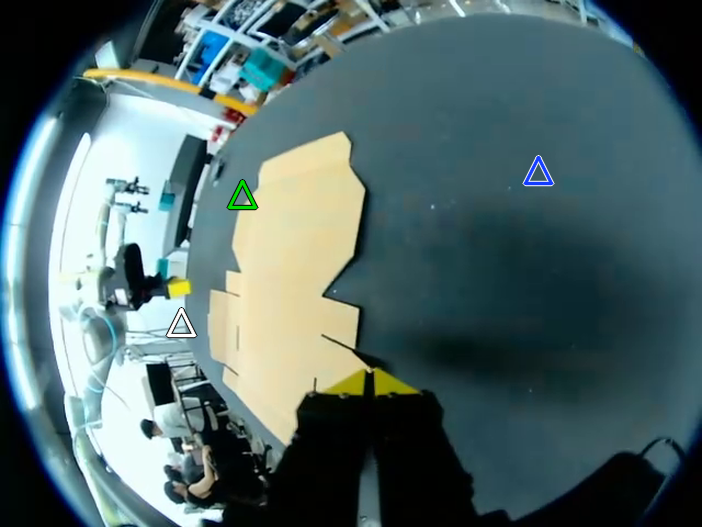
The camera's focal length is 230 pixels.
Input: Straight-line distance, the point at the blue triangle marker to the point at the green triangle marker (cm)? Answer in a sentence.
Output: In the real scene, the point at the blue triangle marker and the point at the green triangle marker are separated by 43.9 cm, point to point.
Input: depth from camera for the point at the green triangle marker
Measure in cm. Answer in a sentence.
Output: The camera is separated from the point at the green triangle marker by 36.2 cm.
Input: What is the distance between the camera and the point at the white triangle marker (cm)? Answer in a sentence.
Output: In this image, the depth of the point at the white triangle marker is roughly 219.6 cm.
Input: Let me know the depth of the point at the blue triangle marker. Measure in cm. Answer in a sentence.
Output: Along the camera's viewing axis, the point at the blue triangle marker is 11.7 cm out.
